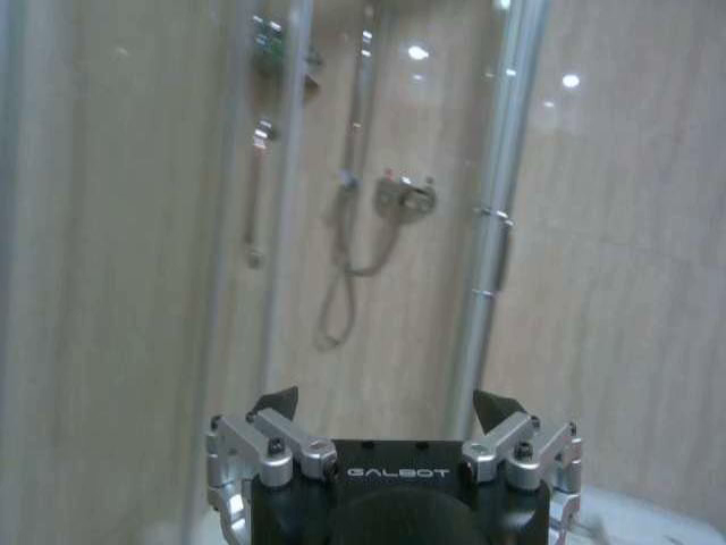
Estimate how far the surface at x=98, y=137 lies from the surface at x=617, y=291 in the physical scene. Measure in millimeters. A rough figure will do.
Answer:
1511
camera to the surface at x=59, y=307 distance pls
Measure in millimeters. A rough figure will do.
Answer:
722
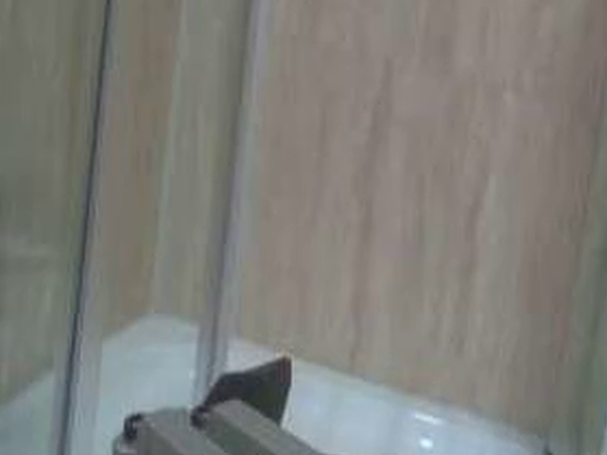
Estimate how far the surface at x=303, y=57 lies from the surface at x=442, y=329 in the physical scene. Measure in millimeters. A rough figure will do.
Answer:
461
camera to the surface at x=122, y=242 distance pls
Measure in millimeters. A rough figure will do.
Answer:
659
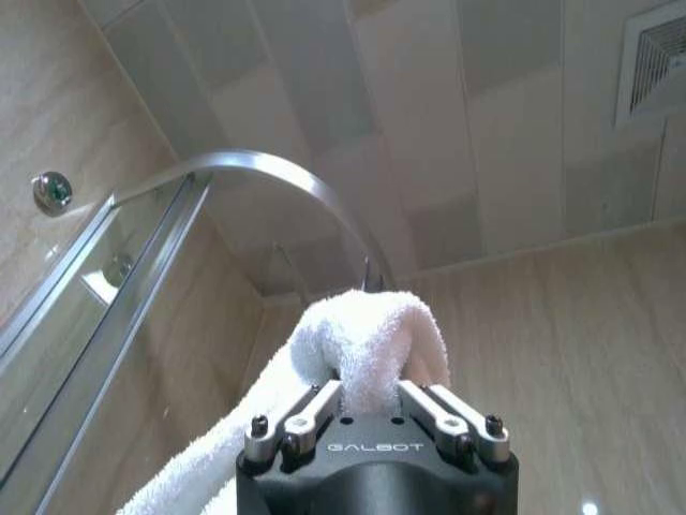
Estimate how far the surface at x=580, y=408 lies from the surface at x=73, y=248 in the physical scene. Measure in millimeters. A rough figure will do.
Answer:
1712
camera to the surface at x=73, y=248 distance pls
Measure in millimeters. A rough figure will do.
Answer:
1142
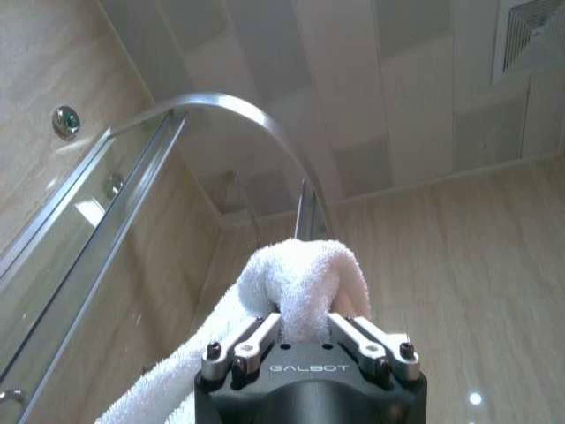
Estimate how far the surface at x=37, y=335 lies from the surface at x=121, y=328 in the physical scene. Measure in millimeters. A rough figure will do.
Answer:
713
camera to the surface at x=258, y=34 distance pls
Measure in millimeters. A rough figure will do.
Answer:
1375
